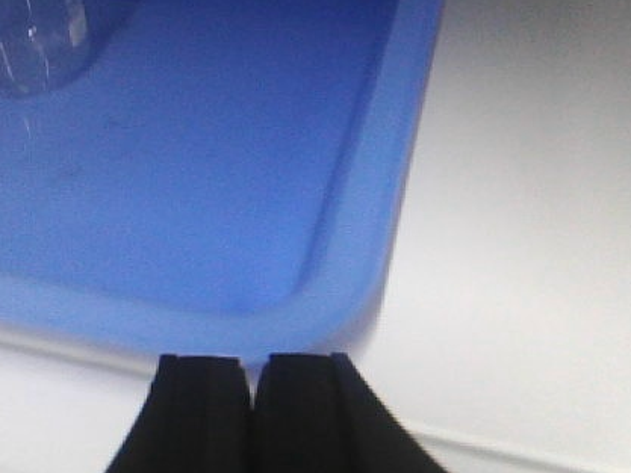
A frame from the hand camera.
> Tell me how far into the scene the tray near (285, 206) sits, measured from the camera.
24.1 centimeters
> What's the range from the camera to the point at (580, 227)?
24.1 centimeters
> So how far is the tray near (285, 206) from the point at (264, 245)?
1.9 centimeters
> Which has the larger distance to the camera, the point at (510, 191) or the point at (562, 97)?
the point at (562, 97)
> Measured from the camera, is the point at (108, 197) farther than the point at (463, 348)? Answer yes or no.
yes
